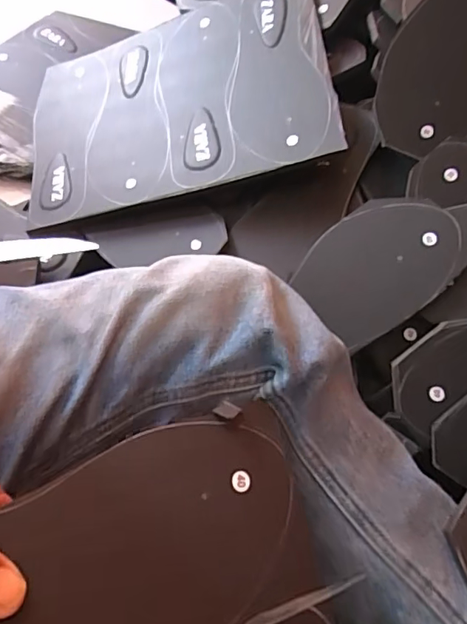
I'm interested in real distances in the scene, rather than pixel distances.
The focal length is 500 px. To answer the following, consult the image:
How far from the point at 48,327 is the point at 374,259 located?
26.9 centimetres

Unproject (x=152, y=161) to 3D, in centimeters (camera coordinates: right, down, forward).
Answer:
(-8.5, -15.8, 50.7)

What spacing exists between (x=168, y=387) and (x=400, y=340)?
0.749 feet

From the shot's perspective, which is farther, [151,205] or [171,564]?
[151,205]

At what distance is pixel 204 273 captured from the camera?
1.048 ft

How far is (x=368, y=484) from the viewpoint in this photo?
340 millimetres

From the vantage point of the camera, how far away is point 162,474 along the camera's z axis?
28.1cm

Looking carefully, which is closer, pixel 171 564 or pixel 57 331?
pixel 171 564

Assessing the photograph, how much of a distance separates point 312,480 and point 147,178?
0.329 m

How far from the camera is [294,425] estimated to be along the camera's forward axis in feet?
1.078

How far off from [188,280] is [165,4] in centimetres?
66.5

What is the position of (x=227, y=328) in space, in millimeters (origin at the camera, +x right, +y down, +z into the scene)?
(-4, 9, 317)

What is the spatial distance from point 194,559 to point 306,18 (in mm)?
494

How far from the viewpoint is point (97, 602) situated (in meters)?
0.248

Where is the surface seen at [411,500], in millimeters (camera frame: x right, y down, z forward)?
(114, 118, 349)

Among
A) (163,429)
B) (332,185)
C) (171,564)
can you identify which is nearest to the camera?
(171,564)

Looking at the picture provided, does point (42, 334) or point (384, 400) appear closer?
point (42, 334)

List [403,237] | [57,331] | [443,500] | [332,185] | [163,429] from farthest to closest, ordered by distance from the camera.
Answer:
1. [332,185]
2. [403,237]
3. [443,500]
4. [57,331]
5. [163,429]

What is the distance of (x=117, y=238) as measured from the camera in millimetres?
509

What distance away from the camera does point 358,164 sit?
486 mm

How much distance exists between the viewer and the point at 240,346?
12.15 inches

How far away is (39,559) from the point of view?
248mm

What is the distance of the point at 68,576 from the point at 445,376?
295 millimetres
